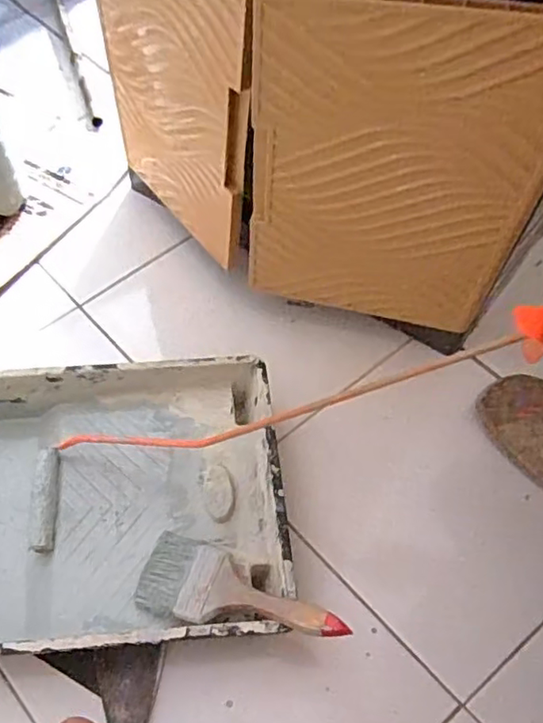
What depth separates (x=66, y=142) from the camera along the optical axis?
890 millimetres

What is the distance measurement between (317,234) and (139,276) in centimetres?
24.8

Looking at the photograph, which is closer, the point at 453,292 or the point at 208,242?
the point at 453,292

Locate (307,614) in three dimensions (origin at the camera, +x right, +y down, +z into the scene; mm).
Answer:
(29, 200, 450)

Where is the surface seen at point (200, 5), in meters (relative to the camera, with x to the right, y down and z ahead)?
(-0.062, -0.287, 0.552)

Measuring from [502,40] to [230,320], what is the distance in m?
0.38

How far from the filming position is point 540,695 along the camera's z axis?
1.637 feet

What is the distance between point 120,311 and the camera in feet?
2.42

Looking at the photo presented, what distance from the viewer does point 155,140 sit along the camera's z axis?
2.335 feet

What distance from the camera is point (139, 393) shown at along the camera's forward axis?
2.011 feet

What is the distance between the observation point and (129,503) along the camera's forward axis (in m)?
0.55

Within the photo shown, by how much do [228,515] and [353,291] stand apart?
0.906 ft

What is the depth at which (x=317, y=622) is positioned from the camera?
0.45 m

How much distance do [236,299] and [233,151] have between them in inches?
7.21

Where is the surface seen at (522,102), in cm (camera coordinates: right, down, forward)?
(17.7, -18.0, 49.4)

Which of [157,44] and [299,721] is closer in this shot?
[299,721]

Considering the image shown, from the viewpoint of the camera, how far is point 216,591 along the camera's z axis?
1.540ft

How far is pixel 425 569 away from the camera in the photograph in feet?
2.67

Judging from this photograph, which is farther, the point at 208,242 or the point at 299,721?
the point at 208,242

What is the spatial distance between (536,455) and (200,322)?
396 millimetres

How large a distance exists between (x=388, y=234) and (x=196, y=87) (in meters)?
0.22

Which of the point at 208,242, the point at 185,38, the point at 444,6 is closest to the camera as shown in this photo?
the point at 444,6

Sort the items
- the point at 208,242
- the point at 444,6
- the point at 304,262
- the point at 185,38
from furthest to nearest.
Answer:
the point at 208,242
the point at 304,262
the point at 185,38
the point at 444,6
